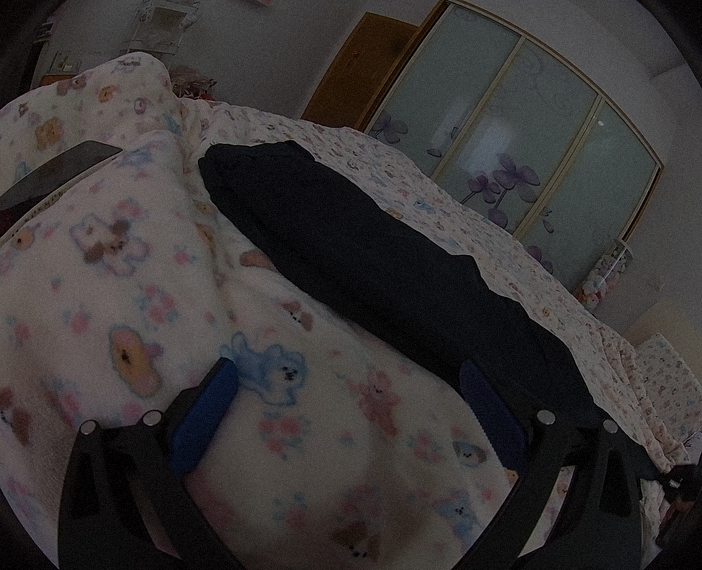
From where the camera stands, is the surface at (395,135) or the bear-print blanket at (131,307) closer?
The bear-print blanket at (131,307)
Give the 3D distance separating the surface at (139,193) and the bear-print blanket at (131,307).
7.4 cm
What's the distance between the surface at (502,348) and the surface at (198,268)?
27.3 cm
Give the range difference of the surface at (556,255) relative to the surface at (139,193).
173.1 cm
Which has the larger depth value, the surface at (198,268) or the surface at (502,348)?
The surface at (502,348)
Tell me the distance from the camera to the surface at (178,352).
8.8 cm
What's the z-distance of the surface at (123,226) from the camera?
9.4 cm
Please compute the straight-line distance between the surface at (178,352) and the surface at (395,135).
243.7 cm
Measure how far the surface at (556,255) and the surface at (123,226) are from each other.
260.4 cm
